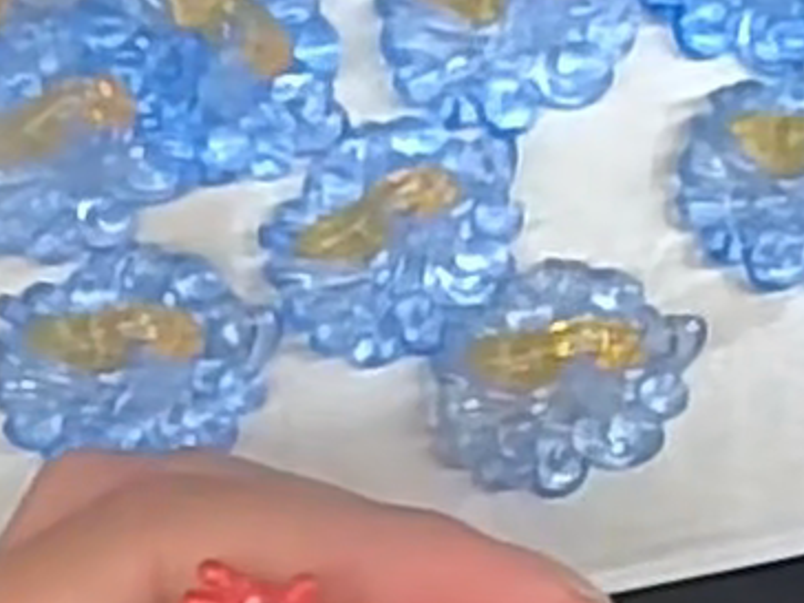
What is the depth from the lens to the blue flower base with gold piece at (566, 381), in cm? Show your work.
Edge pixels: (430, 363), (695, 362)
Physical span across the line of sight ≈ 3.7 cm
Span in the image = √((695 - 430)² + (363 - 362)²) = 265 px
Focal length ≈ 1680 px
Depth = focal length × physical span / span in the image = 1680 × 3.7 / 265 = 23.5 cm
